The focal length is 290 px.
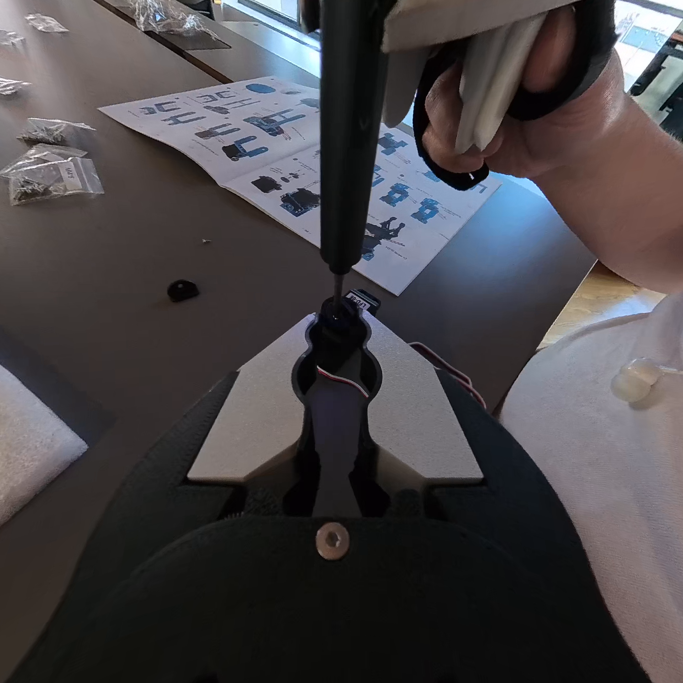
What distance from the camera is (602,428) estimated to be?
0.437 feet

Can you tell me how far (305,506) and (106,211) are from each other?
0.28 m

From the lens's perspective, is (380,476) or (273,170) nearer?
(380,476)

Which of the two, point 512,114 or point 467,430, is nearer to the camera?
point 467,430

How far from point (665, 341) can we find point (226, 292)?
0.844ft

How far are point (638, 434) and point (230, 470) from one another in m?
0.16

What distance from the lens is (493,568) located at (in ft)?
0.15

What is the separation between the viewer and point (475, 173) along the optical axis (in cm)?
17.1

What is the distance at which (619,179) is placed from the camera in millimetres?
188

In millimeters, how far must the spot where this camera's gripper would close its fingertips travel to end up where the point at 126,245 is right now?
189

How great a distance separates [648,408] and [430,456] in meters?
0.13

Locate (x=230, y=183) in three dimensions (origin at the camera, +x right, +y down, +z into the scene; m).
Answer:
(-0.110, -0.157, 0.283)

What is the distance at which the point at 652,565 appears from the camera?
0.10 meters

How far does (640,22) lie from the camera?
1.94m

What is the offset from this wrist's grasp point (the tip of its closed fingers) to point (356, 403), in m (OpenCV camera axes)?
(0.010, 0.053, 0.025)

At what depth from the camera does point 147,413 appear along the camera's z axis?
0.511ft

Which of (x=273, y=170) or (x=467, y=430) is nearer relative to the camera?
(x=467, y=430)

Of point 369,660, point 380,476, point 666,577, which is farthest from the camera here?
point 666,577

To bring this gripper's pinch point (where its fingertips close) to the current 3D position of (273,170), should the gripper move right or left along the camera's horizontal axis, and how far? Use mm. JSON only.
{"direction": "left", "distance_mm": 73}

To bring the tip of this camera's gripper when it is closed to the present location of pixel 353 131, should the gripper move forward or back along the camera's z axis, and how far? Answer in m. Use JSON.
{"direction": "back", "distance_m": 0.077}

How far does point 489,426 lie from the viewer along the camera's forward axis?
7.5 cm

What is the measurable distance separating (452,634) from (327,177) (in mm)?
106

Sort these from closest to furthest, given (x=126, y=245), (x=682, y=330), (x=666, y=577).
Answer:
(x=666, y=577) → (x=682, y=330) → (x=126, y=245)

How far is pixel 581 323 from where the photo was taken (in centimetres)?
173.9

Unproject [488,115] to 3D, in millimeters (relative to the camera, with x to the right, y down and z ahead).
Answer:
(51, -78, 99)

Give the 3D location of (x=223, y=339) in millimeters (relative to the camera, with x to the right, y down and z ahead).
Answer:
(-78, -1, 189)

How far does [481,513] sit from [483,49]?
0.409ft
